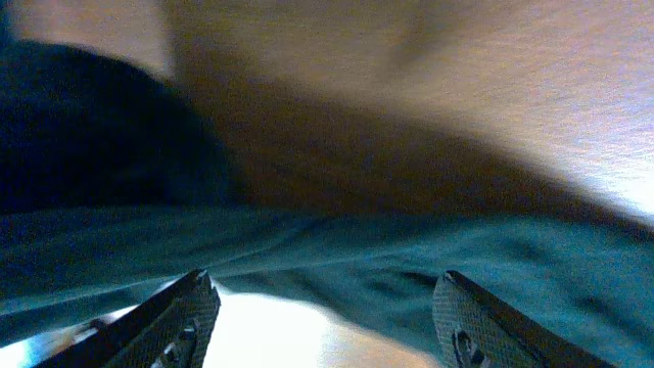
### which way to nudge the arm for the dark shirt fabric @ x=96, y=148, left or right
Left

### What forward distance along the gripper's pointing direction separates the fingertips from the dark shirt fabric @ x=96, y=148? Report lengths in inches.
5.4 in

